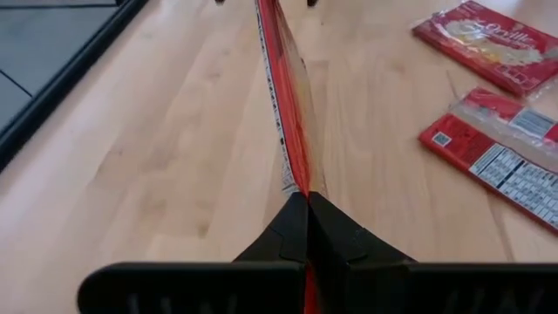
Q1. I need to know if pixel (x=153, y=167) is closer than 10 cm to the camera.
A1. No.

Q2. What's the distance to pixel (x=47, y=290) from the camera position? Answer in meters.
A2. The depth is 0.225 m.

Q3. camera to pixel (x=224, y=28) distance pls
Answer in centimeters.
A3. Close to 44.9 cm.

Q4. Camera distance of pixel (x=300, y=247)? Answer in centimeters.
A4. That's 6.5 cm.

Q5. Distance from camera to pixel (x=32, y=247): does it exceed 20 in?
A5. No.

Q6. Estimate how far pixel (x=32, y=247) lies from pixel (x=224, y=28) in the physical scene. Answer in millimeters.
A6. About 374 mm.

